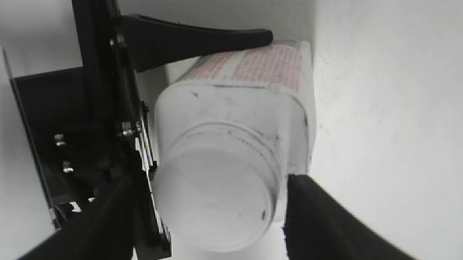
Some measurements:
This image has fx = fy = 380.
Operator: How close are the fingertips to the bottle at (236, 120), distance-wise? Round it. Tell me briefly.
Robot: The bottle at (236, 120) sits 3cm from the gripper's fingertips.
